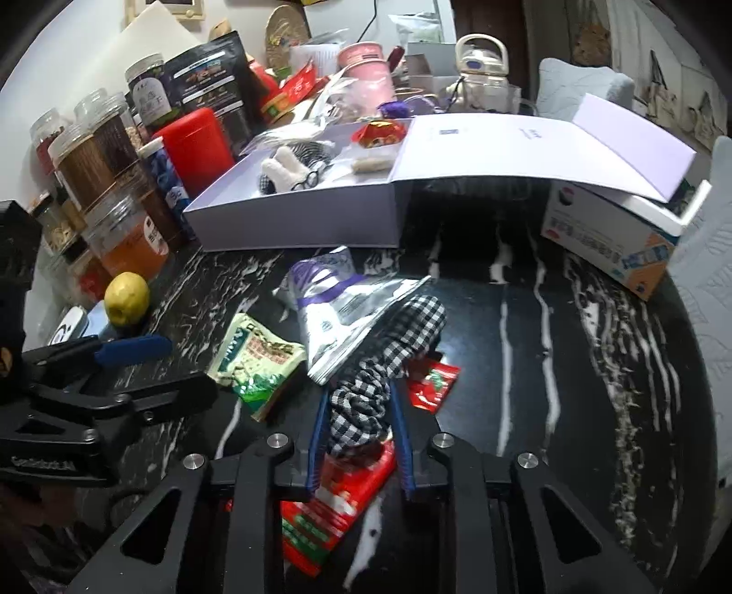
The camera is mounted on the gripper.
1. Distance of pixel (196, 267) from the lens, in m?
0.269 m.
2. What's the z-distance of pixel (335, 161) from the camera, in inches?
14.2 in.
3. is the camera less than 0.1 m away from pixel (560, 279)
No.
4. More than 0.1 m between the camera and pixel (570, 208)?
Yes.
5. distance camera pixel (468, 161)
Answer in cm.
17.1 cm.
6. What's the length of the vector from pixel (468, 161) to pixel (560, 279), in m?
0.111 m.
